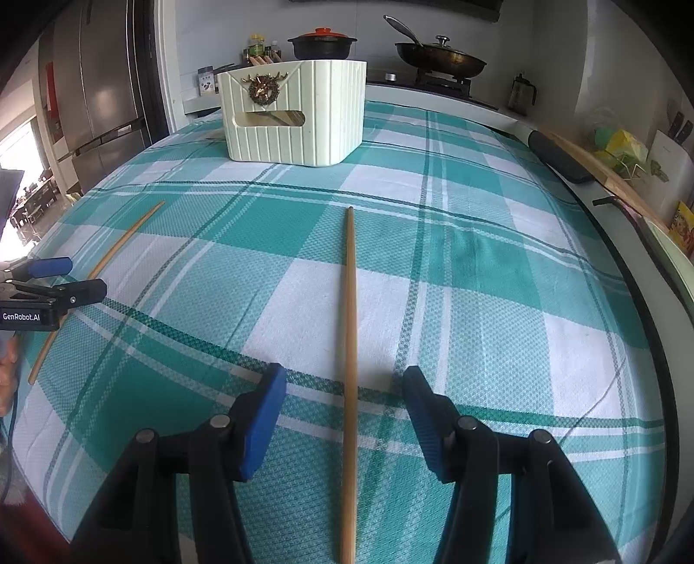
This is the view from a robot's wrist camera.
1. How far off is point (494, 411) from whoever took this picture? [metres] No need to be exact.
0.11
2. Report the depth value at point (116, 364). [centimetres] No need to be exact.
12
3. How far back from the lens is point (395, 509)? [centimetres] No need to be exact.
8
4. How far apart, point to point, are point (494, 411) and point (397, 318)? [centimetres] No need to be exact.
7
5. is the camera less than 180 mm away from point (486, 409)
yep
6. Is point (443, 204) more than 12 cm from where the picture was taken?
yep
